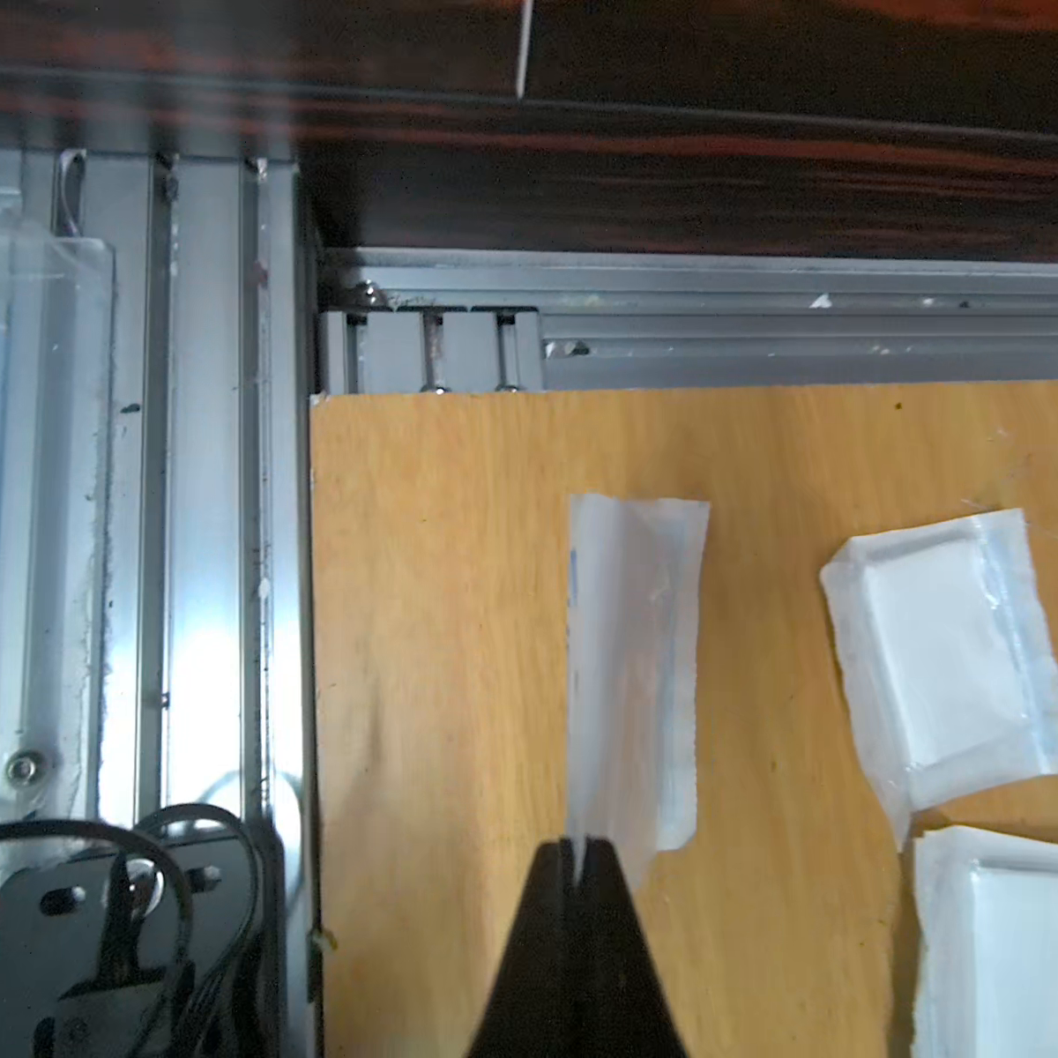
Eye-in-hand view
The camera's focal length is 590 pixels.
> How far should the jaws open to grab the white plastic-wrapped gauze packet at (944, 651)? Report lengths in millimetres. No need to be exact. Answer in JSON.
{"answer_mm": 87}
